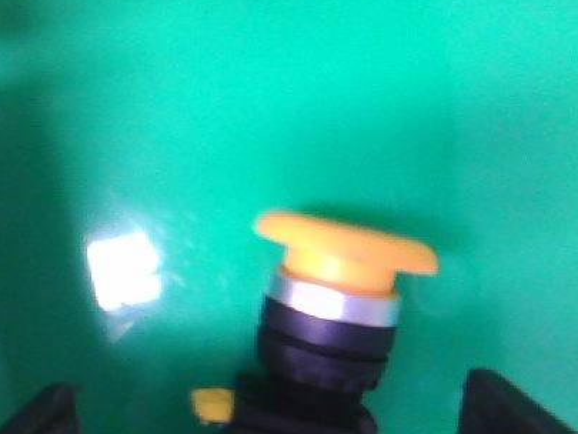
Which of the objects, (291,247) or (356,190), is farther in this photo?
(356,190)

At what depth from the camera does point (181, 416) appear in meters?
0.150

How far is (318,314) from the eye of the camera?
13.1 cm

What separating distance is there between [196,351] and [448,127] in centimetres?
7.6

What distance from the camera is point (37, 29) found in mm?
150

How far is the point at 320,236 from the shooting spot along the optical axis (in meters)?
0.132

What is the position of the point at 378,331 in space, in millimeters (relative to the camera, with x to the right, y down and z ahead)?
(17, 22, 134)

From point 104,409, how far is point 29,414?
0.051m

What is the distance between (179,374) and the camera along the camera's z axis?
0.151 m

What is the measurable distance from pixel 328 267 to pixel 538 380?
64 mm

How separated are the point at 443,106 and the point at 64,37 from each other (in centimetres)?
8.5

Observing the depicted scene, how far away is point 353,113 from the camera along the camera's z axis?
16.0cm

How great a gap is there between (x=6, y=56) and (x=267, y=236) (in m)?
0.068

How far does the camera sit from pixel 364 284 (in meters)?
0.133

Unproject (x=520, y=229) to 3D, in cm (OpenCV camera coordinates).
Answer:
(5.3, 0.3, 16.2)

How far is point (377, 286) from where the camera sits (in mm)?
134

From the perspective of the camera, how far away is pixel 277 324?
0.439 feet

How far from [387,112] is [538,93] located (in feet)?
0.116

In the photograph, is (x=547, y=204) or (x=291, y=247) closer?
(x=291, y=247)

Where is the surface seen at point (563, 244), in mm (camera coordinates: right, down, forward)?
(63, 6, 163)
